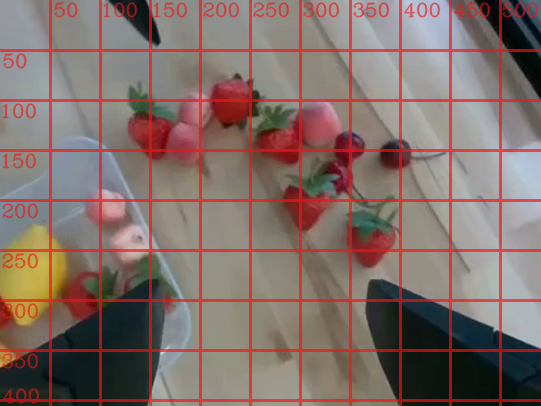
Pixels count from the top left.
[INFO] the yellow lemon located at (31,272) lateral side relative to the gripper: left
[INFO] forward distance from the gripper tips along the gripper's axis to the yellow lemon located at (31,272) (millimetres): 133
